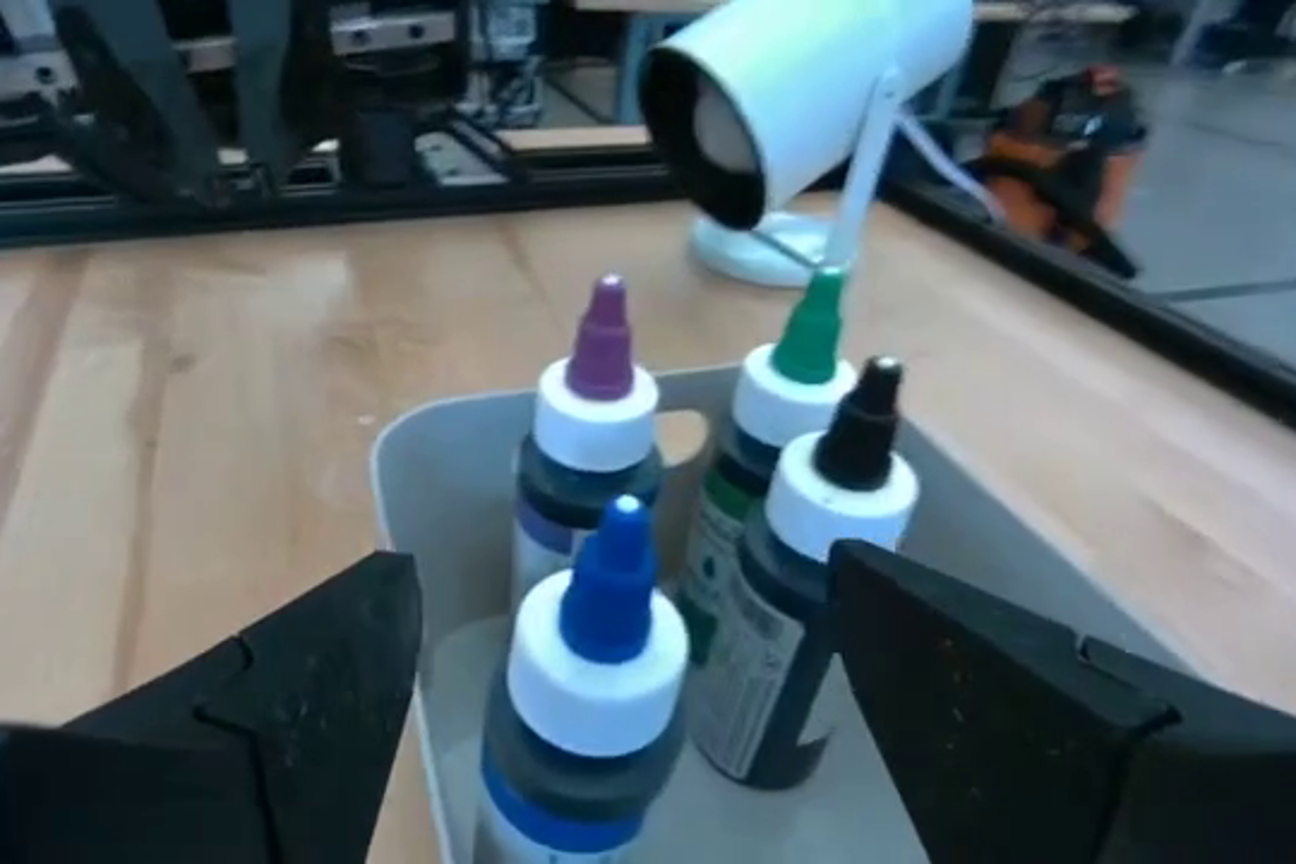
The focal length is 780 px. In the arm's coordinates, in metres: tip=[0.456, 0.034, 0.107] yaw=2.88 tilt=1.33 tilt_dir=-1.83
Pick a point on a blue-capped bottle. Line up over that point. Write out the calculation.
Blue-capped bottle: pixel (584, 728)
Spot straight below the gripper: (629, 567)
Gap right in the picture ~ -0.006 m
Gap up in the picture ~ -0.008 m
Picture right, in the arm's axes = (cos(yaw), sin(yaw)) = (cos(2.88), sin(2.88)) = (-0.966, 0.259)
Picture up, in the arm's axes = (-sin(yaw), cos(yaw)) = (-0.259, -0.966)
Move = gap right * picture right + gap up * picture up = -0.006 * (-0.966, 0.259) + (-0.008) * (-0.259, -0.966) = (0.008, 0.006) m
New position = tip + move = (0.456, 0.034) + (0.008, 0.006) = (0.464, 0.040) m
Length of the move = sqrt(0.008**2 + 0.006**2) = 0.010 m
Lined up before moving (within 0.02 m)? 0.010 < 0.02, so yes
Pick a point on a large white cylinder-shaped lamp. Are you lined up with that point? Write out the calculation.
Large white cylinder-shaped lamp: pixel (781, 82)
Spot straight below the gripper: (629, 567)
Gap right in the picture ~ 0.098 m
Gap up in the picture ~ 0.327 m
Picture right, in the arm's axes = (cos(yaw), sin(yaw)) = (cos(2.88), sin(2.88)) = (-0.966, 0.259)
Picture up, in the arm's axes = (-sin(yaw), cos(yaw)) = (-0.259, -0.966)
Move = gap right * picture right + gap up * picture up = 0.098 * (-0.966, 0.259) + 0.327 * (-0.259, -0.966) = (-0.179, -0.290) m
New position = tip + move = (0.456, 0.034) + (-0.179, -0.290) = (0.277, -0.256) m
Length of the move = sqrt((-0.179)**2 + (-0.290)**2) = 0.341 m
Lined up (within 0.02 m)? 0.341 >= 0.02, so no
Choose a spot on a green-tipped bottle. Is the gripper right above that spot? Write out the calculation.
Green-tipped bottle: pixel (798, 380)
Spot straight below the gripper: (629, 567)
Gap right in the picture ~ 0.044 m
Gap up in the picture ~ 0.074 m
Picture right, in the arm's axes = (cos(yaw), sin(yaw)) = (cos(2.88), sin(2.88)) = (-0.966, 0.259)
Picture up, in the arm's axes = (-sin(yaw), cos(yaw)) = (-0.259, -0.966)
Move = gap right * picture right + gap up * picture up = 0.044 * (-0.966, 0.259) + 0.074 * (-0.259, -0.966) = (-0.062, -0.060) m
New position = tip + move = (0.456, 0.034) + (-0.062, -0.060) = (0.394, -0.026) m
Length of the move = sqrt((-0.062)**2 + (-0.060)**2) = 0.086 m
Lined up (within 0.02 m)? 0.086 >= 0.02, so no
